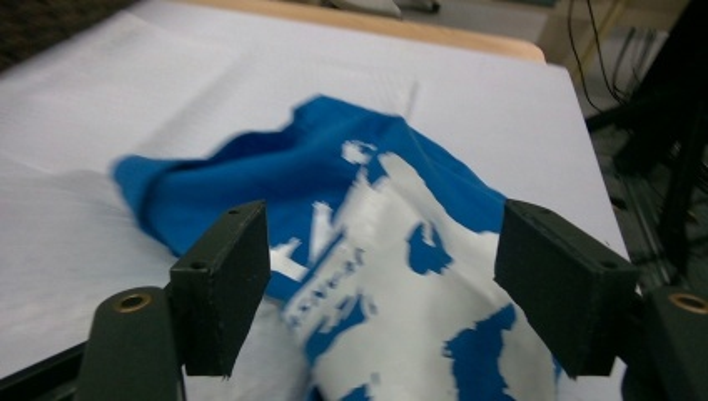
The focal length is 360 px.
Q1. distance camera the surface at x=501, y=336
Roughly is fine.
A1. About 10cm.

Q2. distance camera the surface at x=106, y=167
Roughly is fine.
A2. About 22cm.

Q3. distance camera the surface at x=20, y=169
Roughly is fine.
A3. About 21cm.

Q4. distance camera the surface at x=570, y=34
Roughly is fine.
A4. About 121cm.

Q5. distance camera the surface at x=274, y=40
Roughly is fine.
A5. About 34cm.

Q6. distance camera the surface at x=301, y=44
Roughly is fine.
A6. About 33cm.

